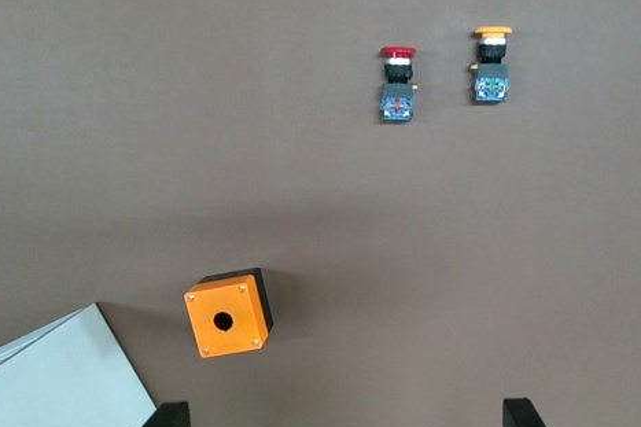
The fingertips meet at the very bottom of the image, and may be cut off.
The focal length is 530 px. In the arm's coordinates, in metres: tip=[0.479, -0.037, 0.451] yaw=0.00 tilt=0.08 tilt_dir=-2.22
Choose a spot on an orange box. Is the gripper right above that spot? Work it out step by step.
Orange box: at (228, 304)
Spot straight below the gripper: (388, 195)
Gap right in the image ≈ -0.174 m
Gap up in the image ≈ -0.108 m
Image right, in the arm's axes = (cos(yaw), sin(yaw)) = (cos(0.00), sin(0.00)) = (1.000, 0.000)
Image up, in the arm's axes = (-sin(yaw), cos(yaw)) = (0.000, 1.000)
Move = gap right × image right + gap up × image up = -0.174 × (1.000, 0.000) + (-0.108) × (0.000, 1.000) = (-0.174, -0.108) m
Goal = tip + move = (0.479, -0.037) + (-0.174, -0.108) = (0.305, -0.145) m
Length of the move = √((-0.174)² + (-0.108)²) = 0.205 m
Lined up (within 0.02 m)? 0.205 ≥ 0.02, so no
